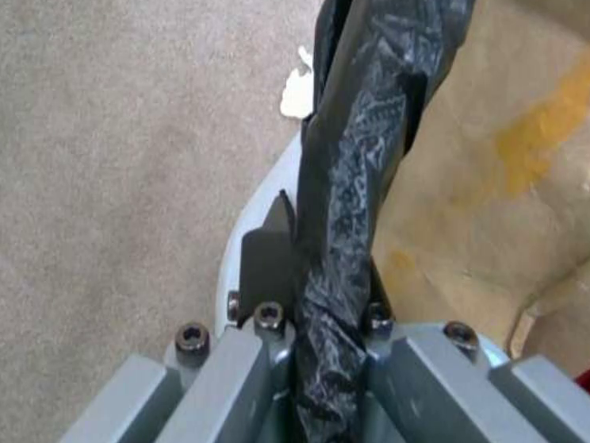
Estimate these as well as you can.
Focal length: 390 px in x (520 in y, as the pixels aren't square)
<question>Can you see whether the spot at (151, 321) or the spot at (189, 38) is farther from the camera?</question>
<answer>The spot at (189, 38)</answer>
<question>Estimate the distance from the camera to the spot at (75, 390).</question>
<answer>37.0 cm</answer>
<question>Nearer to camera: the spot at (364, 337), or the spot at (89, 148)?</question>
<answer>The spot at (364, 337)</answer>
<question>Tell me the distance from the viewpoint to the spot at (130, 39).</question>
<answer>44.0 cm</answer>
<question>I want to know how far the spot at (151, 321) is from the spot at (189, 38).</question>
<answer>26.8 cm</answer>
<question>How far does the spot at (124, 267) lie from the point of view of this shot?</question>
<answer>41.0 cm</answer>
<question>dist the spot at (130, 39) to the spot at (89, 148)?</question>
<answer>11.3 cm</answer>
